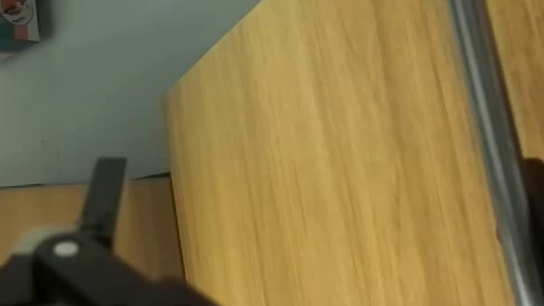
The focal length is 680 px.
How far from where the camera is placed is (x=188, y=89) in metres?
0.53

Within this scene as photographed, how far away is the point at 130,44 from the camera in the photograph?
112.9cm

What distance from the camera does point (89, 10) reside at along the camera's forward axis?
1.20 m

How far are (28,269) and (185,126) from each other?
425 mm

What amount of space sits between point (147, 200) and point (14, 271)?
408 millimetres

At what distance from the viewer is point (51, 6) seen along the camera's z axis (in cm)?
126.6

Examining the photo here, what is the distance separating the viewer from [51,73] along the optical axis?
4.188 feet

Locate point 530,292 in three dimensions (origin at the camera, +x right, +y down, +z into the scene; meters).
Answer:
(0.052, 0.028, 0.152)

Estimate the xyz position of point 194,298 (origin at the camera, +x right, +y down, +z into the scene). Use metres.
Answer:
(-0.011, 0.020, 0.096)

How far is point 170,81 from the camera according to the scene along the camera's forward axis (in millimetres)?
1072

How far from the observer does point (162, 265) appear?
52.3 centimetres

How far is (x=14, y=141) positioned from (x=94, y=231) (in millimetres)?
1343

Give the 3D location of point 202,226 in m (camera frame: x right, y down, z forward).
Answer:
(-0.055, 0.056, 0.529)

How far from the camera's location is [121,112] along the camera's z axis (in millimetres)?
1149

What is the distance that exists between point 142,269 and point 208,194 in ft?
0.24

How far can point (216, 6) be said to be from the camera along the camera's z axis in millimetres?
1008
